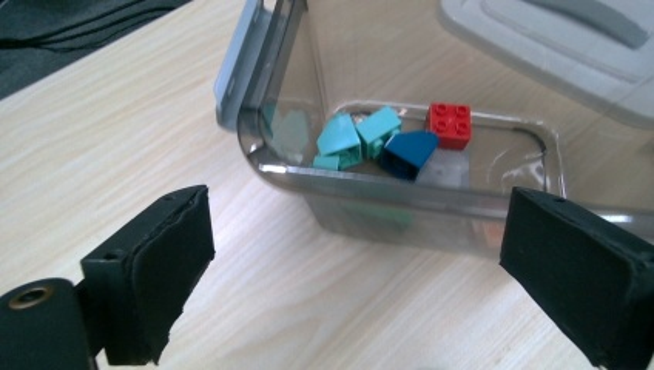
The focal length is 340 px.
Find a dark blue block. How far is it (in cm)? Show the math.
Position in the image: (409, 151)
Edge pixels: (390, 139), (425, 162)
Span in the image = √((425 − 390)² + (162 − 139)²) = 42 px
Physical span ≈ 3.1 cm
Distance from the camera = focal length × physical span / span in the image = 340 × 3.1 / 42 = 25.1 cm
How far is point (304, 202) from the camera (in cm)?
27.2
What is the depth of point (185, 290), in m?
0.080
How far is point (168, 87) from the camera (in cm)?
33.2
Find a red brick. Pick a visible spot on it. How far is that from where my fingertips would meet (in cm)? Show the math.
Where the fingertips would meet: at (355, 207), depth ≈ 11.4 cm
Red brick: at (449, 124), depth ≈ 26.9 cm
Forward = object depth − fingertip depth = 26.9 − 11.4 = 15.5 cm
Right of the fingertips ≈ 8.9 cm
Down from the fingertips ≈ -5.7 cm
Total distance = √(forward² + right² + down²) = √(15.5² + 8.9² + (-5.7)²) = 18.8 cm
